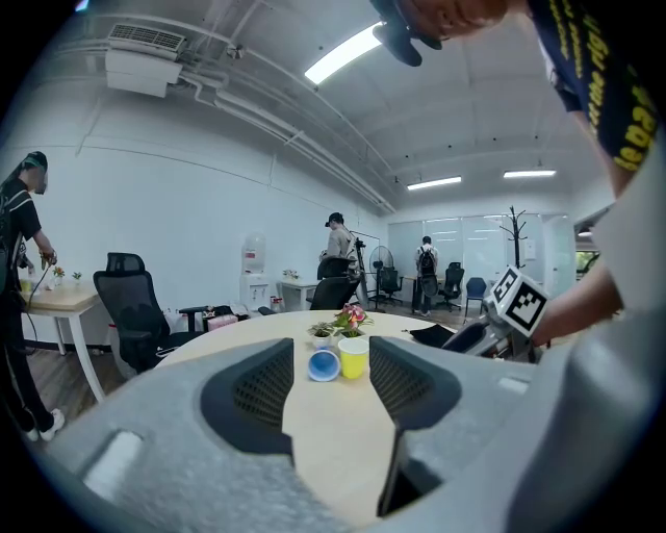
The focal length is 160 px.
How far back from the lens is the point at column 219, row 138? Measure in m. A rough figure will do. Answer in JSON.
Answer: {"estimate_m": 1.5}
Determine whether the point at column 379, row 270 is positioned at a distance of less than 7m from the camera. Answer in JSON.
Answer: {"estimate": true}
Distance of the point at column 443, row 146 from the lens? Measure in m. A rough figure will do. Answer in JSON.
Answer: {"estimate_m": 2.7}
how far away is the point at column 317, row 305 from the camera in this shot
Measure in m. A rough figure will do. Answer in JSON.
Answer: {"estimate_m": 0.9}
Which is the far one, the point at column 247, row 218 or the point at column 295, row 231? Answer in JSON.
Answer: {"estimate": "point at column 295, row 231"}
Find the depth of the point at column 362, row 376. Measure in m. A rough figure will do. Answer in JSON.
Answer: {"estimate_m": 0.3}
What is the Euclidean distance between the point at column 295, row 231 and the point at column 247, row 218? Measure in m. A rough figure will do. Answer in JSON.
Answer: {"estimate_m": 0.8}
